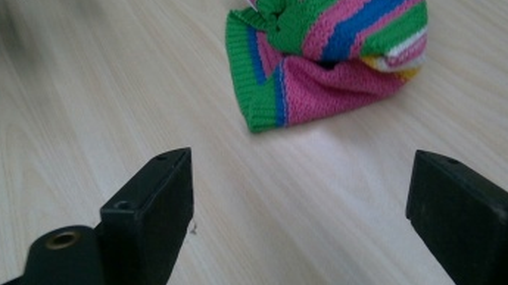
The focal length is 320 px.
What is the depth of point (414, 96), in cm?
21.5
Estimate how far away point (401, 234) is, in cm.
17.6
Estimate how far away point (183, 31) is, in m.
0.256
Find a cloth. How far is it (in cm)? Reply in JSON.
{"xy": [333, 41], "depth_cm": 17.5}
